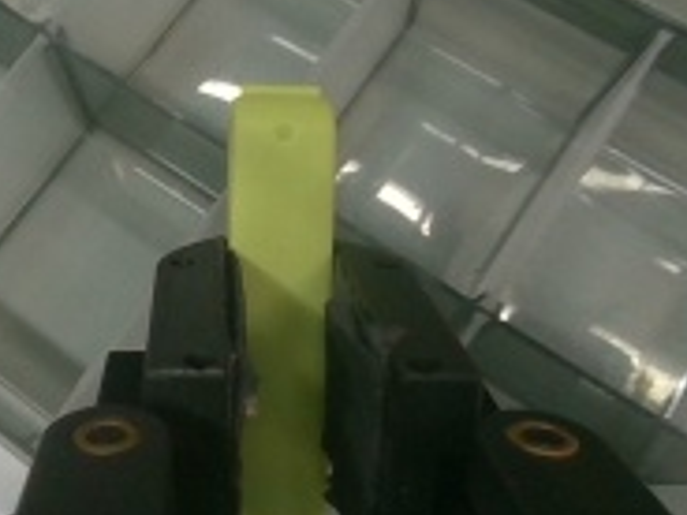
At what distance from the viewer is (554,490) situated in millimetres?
68

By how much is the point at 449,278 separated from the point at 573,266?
1.04 inches

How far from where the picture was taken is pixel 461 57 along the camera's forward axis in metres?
0.197

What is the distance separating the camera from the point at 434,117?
0.193m

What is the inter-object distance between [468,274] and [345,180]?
34 millimetres

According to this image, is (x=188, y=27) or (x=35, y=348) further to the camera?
(x=188, y=27)

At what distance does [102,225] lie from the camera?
18.0 cm

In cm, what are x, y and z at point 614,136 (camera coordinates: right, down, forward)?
(5.8, -2.7, 19.3)

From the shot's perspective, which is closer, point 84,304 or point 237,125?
point 237,125

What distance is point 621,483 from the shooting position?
70 mm

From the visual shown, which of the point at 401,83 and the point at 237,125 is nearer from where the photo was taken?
the point at 237,125

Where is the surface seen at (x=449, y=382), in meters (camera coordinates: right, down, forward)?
(0.009, 0.011, 0.075)

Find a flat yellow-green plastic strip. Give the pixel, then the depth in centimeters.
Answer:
(285, 195), 8.8 centimeters

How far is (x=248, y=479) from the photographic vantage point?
93 mm

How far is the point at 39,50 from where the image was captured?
147mm

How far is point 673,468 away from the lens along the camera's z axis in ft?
0.480
